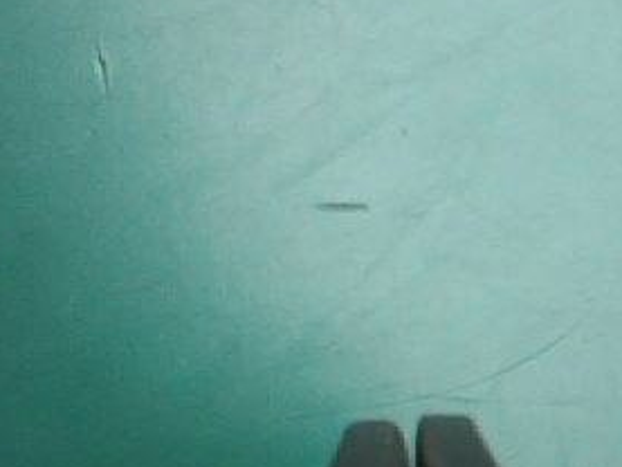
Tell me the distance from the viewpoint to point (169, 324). 19.6 cm
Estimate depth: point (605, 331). 19.8 cm
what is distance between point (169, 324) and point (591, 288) 7.6 cm
